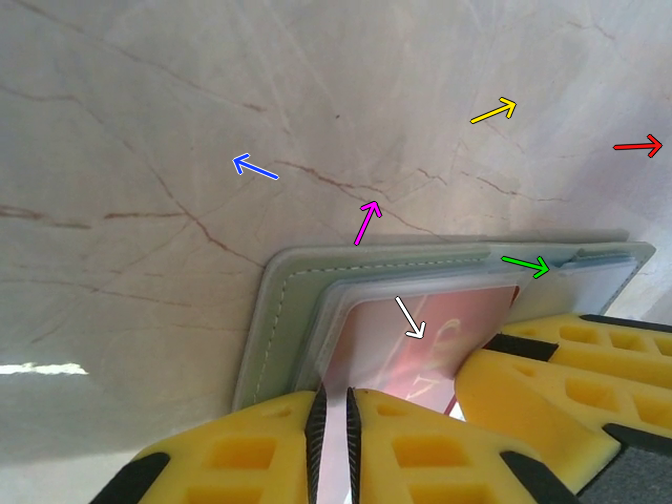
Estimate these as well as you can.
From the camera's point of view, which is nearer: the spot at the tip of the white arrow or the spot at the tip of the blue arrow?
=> The spot at the tip of the blue arrow.
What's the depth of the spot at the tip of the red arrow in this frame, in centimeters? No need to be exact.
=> Around 12 centimeters.
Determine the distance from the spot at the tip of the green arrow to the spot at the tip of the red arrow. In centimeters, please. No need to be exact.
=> Around 5 centimeters.
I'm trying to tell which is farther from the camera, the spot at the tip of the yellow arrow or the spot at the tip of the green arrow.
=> The spot at the tip of the green arrow.
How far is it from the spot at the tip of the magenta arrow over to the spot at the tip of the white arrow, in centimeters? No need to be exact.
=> Around 4 centimeters.
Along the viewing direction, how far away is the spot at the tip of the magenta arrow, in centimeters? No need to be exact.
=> Around 7 centimeters.
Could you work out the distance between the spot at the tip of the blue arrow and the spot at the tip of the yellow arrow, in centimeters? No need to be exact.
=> Around 5 centimeters.
